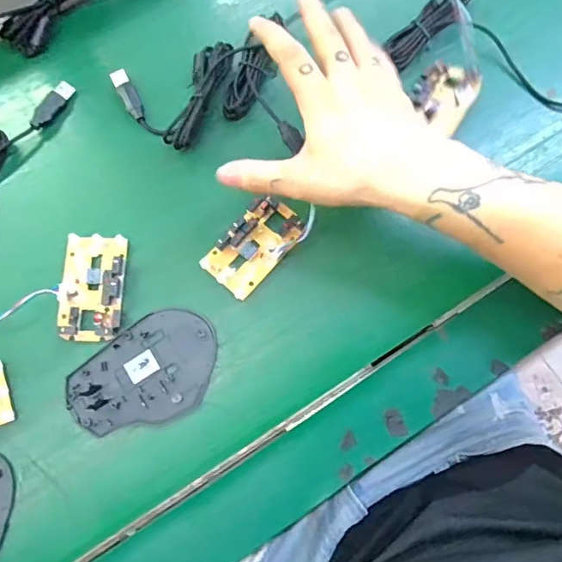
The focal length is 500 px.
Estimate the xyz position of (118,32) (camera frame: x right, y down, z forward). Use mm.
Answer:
(-142, -217, 425)

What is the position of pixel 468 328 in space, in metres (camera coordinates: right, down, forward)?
(0.135, 0.034, 0.363)

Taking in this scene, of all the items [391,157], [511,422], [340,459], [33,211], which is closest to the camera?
[391,157]

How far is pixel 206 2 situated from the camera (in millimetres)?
439

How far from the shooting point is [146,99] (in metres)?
0.410

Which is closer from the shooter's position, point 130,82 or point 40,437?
point 40,437

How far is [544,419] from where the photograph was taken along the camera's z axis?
110.6 cm

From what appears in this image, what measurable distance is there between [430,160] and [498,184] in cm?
4.2

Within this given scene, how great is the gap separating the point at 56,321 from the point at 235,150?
19.2 centimetres

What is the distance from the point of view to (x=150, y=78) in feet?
1.362

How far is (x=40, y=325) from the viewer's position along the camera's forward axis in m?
0.356

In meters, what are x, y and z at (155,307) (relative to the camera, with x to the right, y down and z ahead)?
(-0.093, 0.020, 0.367)

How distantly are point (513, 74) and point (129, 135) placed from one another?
1.067 ft

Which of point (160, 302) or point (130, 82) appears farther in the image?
point (130, 82)

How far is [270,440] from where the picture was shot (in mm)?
350

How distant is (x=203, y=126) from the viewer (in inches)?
15.84

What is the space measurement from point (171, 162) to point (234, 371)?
0.575 ft

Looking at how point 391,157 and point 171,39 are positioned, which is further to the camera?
point 171,39

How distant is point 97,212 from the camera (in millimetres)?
385

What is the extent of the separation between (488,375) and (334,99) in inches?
8.62

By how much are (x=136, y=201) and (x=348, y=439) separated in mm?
239

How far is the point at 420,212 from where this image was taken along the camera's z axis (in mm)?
302

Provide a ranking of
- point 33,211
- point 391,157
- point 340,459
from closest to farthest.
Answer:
1. point 391,157
2. point 340,459
3. point 33,211
